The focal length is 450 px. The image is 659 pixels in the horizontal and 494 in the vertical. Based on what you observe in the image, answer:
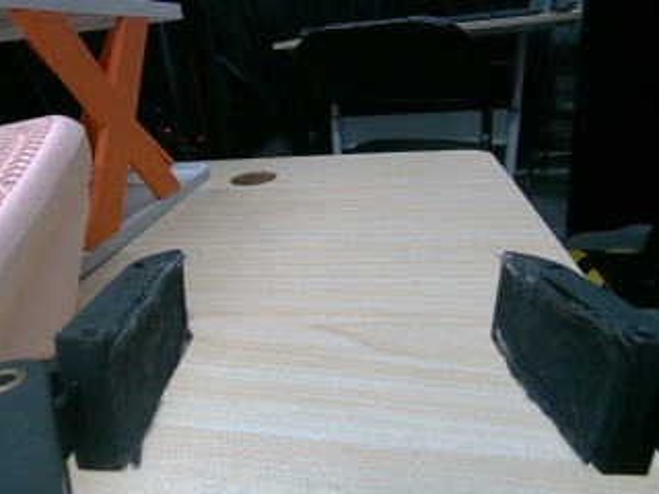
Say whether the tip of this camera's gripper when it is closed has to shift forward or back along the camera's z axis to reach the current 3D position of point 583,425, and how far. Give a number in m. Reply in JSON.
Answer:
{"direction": "back", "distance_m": 0.038}

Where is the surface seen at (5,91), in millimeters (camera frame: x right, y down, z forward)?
(-934, -449, 1219)

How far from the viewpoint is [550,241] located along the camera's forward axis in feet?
0.969

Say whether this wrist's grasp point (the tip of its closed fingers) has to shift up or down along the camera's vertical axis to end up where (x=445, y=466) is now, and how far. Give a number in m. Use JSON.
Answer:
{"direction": "down", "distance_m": 0.067}

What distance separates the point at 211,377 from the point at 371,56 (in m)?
0.884

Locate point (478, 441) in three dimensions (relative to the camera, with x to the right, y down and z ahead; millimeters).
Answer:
(52, 69, 161)

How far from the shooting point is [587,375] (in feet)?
0.240

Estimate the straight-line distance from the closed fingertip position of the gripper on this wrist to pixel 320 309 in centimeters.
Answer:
13.1

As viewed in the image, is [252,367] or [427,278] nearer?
[252,367]

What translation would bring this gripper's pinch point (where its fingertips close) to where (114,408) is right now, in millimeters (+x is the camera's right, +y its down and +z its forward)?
(-33, 18, -49)

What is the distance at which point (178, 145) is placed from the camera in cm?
206.5

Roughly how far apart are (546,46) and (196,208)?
1.724m

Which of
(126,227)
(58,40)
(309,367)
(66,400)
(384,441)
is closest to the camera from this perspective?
(66,400)

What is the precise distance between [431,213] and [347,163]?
165 mm

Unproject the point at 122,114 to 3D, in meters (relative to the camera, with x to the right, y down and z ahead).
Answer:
(-0.156, -0.100, 0.326)

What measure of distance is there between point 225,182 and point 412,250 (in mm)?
242

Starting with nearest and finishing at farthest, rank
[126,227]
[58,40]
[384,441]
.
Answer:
[384,441] → [58,40] → [126,227]

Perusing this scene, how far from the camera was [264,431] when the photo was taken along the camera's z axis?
0.554ft

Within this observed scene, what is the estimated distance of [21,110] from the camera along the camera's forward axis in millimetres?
1277

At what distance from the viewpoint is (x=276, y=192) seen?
1.384ft

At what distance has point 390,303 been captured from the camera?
9.55 inches

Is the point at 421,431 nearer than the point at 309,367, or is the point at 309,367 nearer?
the point at 421,431

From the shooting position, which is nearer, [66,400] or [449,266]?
[66,400]

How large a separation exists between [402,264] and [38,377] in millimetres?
237

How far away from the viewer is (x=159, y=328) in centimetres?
8.1

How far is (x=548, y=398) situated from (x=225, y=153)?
1.899 metres

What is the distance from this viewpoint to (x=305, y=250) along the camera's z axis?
1.006 feet
